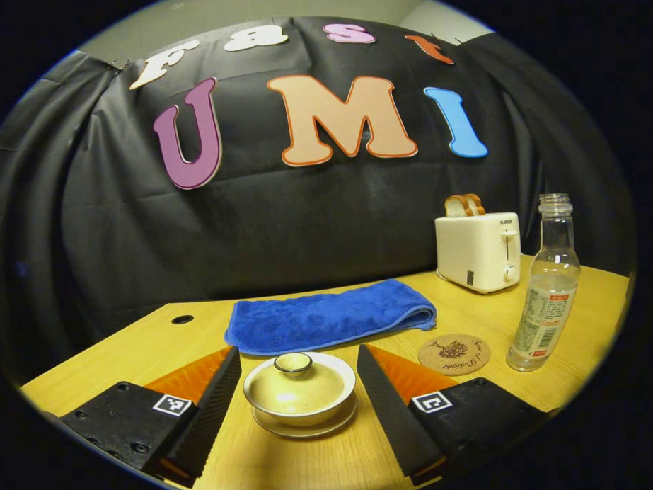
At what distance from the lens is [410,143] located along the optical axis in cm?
49.2

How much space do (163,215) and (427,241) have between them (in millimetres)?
703

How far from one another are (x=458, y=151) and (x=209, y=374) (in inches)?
27.65

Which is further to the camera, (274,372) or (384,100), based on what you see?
(384,100)

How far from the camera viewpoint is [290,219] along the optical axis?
1.703 feet

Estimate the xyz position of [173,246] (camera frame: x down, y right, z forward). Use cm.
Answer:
(0.3, -40.5, 50.4)

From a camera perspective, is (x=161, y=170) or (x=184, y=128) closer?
(x=184, y=128)

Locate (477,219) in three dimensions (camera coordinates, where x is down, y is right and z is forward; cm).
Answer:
(-5.4, 27.4, 34.1)

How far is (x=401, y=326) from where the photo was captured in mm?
290

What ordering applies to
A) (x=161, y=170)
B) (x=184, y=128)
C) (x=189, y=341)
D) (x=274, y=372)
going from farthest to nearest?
(x=161, y=170) → (x=184, y=128) → (x=189, y=341) → (x=274, y=372)

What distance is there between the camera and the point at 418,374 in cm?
9.8

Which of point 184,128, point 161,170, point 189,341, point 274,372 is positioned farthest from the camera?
point 161,170

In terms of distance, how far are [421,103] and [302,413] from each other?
73.9 cm

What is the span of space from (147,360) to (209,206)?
423 millimetres

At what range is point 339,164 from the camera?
0.498 meters

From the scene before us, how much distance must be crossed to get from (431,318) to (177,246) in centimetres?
59.9

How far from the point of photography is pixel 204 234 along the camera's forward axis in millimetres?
512

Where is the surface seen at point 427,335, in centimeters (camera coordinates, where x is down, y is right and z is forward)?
(13.5, 14.0, 26.1)

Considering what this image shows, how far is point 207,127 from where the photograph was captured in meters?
0.392

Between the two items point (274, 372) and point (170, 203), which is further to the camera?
point (170, 203)

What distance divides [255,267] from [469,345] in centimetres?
48.8

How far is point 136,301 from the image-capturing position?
1.531ft

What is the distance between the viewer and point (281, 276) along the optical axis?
54.7 cm
